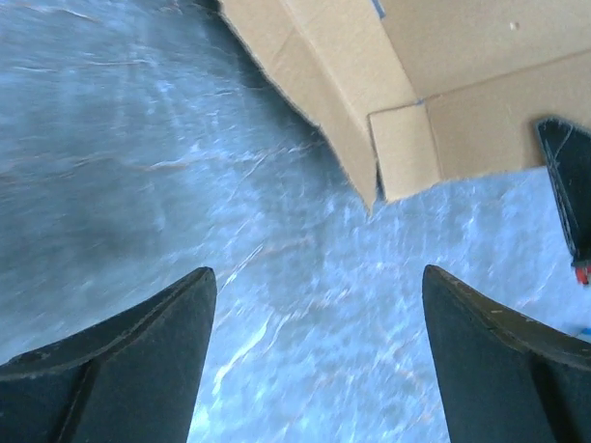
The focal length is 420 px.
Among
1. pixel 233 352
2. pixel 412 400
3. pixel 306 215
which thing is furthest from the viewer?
pixel 412 400

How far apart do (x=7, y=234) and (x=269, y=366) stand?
129 millimetres

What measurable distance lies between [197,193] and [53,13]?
0.081 meters

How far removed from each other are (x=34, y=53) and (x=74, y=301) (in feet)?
0.288

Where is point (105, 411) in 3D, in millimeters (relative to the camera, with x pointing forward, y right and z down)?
(75, -33, 34)

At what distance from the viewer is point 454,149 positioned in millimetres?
270

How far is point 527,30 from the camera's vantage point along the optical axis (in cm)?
21.6

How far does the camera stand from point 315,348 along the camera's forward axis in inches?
9.20

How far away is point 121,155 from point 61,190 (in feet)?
0.081

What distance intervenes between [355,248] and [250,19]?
13.6 centimetres

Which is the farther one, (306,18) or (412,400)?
(412,400)

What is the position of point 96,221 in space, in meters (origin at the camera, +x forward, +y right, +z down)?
(0.162, -0.075, 0.000)

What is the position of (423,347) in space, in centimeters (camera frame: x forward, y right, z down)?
(30.1, 9.5, 9.3)

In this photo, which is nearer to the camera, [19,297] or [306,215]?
[19,297]

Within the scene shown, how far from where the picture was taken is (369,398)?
26.5cm

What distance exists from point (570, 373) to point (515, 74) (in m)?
0.223

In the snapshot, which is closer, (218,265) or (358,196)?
(218,265)

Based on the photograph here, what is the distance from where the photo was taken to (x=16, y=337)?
148mm

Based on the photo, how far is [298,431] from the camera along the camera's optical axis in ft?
0.752

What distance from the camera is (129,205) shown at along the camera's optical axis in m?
0.169

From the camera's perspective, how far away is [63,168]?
0.154 m

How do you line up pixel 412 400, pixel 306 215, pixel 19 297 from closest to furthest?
pixel 19 297 < pixel 306 215 < pixel 412 400

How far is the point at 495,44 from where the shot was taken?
22.8 centimetres
